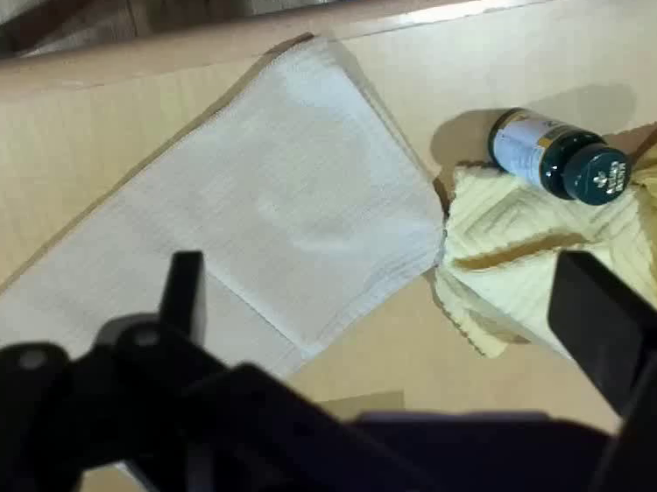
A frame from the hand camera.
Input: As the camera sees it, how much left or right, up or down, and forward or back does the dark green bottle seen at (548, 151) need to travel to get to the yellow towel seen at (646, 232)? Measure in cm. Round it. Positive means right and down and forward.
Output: [+9, +6, +5]
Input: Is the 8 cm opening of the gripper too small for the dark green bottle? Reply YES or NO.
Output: NO
